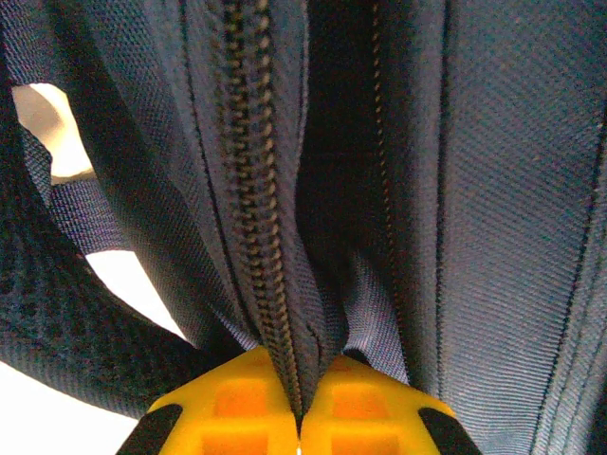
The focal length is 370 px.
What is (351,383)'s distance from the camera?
0.07m

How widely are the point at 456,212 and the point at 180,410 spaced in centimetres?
6.1

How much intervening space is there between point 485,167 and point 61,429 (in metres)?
0.19

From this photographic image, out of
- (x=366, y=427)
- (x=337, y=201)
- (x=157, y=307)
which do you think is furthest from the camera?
(x=157, y=307)

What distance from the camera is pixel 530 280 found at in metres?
0.08

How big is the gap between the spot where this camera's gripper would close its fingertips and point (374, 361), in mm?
19

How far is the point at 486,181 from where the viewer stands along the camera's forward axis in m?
0.07

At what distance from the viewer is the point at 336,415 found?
0.201 feet

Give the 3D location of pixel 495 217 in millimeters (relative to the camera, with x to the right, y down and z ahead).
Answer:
(39, -3, 73)

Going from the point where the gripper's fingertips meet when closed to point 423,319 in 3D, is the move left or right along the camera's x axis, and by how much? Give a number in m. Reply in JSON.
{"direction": "right", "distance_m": 0.027}

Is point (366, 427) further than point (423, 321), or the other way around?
point (423, 321)

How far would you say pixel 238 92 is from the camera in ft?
0.18

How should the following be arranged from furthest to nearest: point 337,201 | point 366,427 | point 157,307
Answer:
point 157,307 > point 337,201 > point 366,427

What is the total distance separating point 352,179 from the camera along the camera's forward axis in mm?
78

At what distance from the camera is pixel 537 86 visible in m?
0.06

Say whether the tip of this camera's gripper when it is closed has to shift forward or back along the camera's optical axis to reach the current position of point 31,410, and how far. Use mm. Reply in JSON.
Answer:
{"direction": "forward", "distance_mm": 58}

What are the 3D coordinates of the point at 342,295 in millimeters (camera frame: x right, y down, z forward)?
(11, 15, 88)

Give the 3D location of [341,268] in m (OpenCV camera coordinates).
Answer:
(0.010, 0.009, 0.087)

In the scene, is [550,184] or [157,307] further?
[157,307]

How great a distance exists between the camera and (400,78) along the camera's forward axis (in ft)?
0.21

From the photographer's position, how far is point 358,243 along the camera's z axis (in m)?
0.08

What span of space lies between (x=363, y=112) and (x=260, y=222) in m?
0.03

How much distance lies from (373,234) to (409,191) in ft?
0.04

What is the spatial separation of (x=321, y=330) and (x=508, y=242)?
0.138ft

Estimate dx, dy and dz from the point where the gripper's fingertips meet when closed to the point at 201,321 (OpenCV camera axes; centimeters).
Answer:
(-2.5, -1.1, 0.2)

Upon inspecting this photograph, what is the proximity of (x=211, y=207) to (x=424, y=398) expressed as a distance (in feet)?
0.17

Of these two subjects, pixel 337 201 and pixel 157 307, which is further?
pixel 157 307
